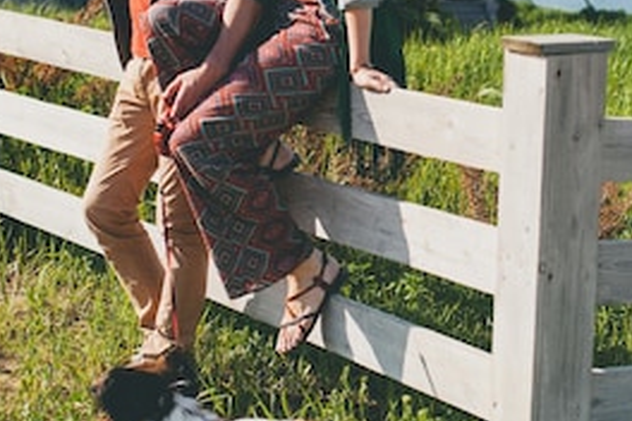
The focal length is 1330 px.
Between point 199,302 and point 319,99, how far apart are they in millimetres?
880

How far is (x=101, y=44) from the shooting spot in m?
5.19

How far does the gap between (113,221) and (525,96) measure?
181cm

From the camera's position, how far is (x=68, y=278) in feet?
18.6

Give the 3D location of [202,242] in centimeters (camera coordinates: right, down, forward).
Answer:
(-37, 10, 446)

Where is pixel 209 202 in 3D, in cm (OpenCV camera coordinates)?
(-32, -3, 416)

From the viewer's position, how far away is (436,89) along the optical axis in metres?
8.27

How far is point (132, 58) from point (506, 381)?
69.5 inches

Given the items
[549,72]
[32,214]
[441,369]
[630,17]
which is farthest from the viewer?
[630,17]

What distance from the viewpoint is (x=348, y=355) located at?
4286mm

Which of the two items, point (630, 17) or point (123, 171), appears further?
point (630, 17)

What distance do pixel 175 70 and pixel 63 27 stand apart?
55.8 inches

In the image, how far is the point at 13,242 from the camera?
20.4 ft

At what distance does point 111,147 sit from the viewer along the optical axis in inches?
181

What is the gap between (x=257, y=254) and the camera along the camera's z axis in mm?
4204

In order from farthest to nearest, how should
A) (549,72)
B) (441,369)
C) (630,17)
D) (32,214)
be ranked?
(630,17)
(32,214)
(441,369)
(549,72)

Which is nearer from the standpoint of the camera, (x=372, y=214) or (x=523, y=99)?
(x=523, y=99)

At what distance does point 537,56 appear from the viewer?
3.28m

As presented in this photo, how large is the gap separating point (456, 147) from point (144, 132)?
49.4 inches

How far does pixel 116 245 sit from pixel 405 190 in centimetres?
175

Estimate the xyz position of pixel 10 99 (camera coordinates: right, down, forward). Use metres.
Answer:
(-1.30, -0.48, 5.92)

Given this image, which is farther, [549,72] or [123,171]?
[123,171]

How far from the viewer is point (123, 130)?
454cm
